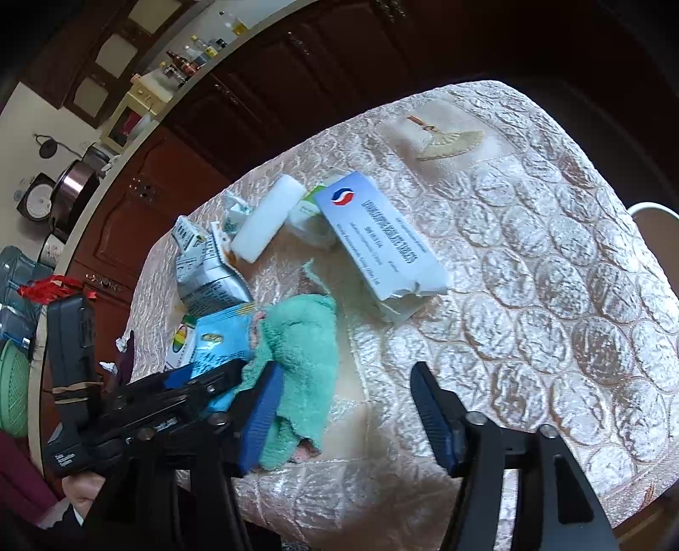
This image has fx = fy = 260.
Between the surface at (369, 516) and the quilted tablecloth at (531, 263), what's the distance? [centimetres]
~17.6cm

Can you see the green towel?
yes

